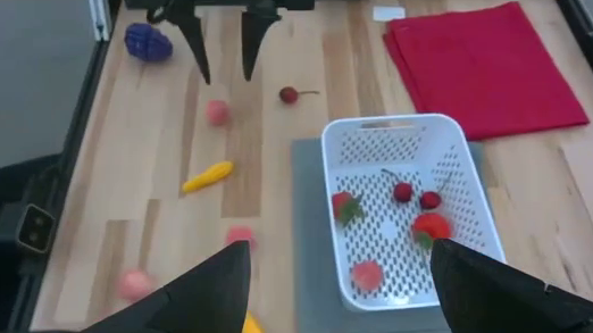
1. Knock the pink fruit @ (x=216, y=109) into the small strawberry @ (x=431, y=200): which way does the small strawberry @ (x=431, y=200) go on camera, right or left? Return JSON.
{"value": "right"}
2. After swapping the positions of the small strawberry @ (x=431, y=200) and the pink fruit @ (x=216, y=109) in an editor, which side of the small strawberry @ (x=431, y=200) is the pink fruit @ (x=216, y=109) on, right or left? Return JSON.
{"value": "right"}
